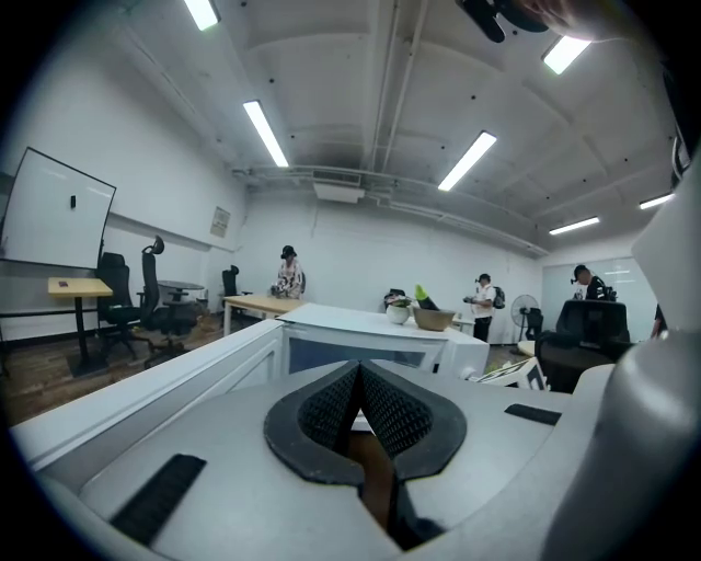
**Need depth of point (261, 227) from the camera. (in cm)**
about 343.1 centimetres

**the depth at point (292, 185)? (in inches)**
about 136.8 inches

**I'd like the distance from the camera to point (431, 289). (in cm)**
about 340.2 centimetres

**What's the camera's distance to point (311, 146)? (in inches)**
about 97.7 inches

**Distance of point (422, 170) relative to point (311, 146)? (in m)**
about 2.201 metres

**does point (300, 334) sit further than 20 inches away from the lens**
no

